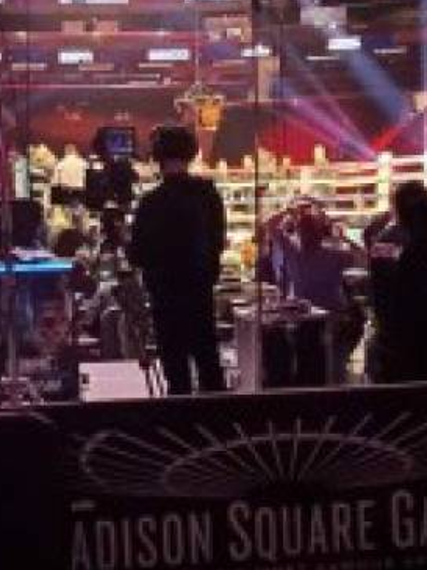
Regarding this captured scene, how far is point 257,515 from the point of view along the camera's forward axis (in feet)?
9.62

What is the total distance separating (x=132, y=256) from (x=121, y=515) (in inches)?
136

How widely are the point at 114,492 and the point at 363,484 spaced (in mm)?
583

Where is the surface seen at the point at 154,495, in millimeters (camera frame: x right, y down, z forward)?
(-137, 484, 2900)

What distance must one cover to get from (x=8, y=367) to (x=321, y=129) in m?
17.8

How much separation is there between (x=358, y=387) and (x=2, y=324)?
4622mm

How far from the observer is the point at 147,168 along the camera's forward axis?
15109mm

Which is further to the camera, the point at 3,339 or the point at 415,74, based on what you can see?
the point at 415,74

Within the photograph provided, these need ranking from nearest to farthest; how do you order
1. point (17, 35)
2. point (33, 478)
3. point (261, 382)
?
point (33, 478)
point (261, 382)
point (17, 35)

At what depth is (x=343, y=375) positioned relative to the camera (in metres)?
8.37

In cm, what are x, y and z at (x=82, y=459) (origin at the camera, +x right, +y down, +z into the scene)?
(-30, 40, 287)

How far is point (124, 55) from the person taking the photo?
23005 mm

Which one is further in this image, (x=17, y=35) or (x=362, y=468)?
(x=17, y=35)

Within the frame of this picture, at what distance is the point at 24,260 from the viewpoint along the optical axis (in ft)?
24.8

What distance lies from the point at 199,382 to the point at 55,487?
3765 millimetres

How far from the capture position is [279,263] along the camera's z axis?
9.19 m

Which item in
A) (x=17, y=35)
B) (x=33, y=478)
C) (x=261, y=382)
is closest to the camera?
(x=33, y=478)

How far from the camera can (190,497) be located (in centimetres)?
291

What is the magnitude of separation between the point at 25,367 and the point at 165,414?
454cm

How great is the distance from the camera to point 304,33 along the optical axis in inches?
898

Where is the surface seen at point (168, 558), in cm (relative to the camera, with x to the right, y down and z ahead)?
(-10, 63, 291)

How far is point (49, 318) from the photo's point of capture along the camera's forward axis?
744 centimetres

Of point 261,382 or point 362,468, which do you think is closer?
point 362,468
